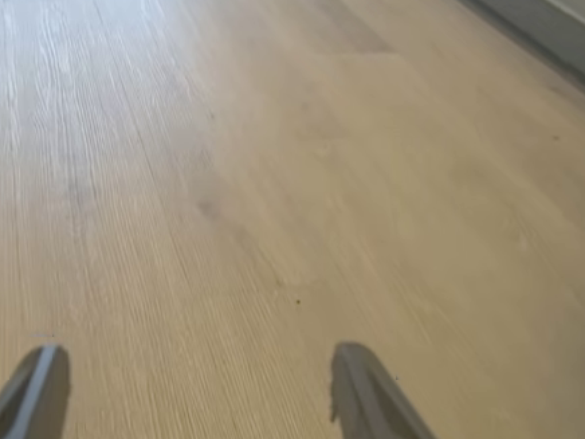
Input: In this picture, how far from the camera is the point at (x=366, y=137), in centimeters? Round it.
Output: Somewhere near 108 centimeters.
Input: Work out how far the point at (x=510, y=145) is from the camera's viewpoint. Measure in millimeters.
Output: 1110 millimeters from the camera.
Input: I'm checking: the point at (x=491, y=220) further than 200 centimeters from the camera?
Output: No.
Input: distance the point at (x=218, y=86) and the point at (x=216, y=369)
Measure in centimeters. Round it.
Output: It's about 64 centimeters.
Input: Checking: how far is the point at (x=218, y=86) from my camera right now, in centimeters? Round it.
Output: Depth: 116 centimeters.
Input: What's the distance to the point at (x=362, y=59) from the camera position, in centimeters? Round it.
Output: 132 centimeters, roughly.
